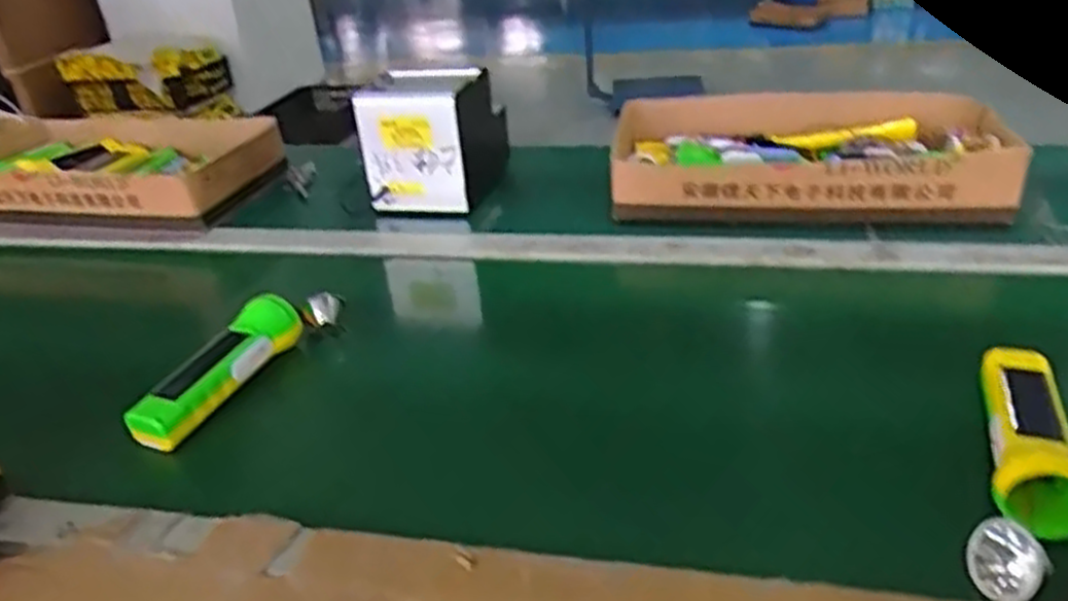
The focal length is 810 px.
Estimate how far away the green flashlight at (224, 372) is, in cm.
69.8
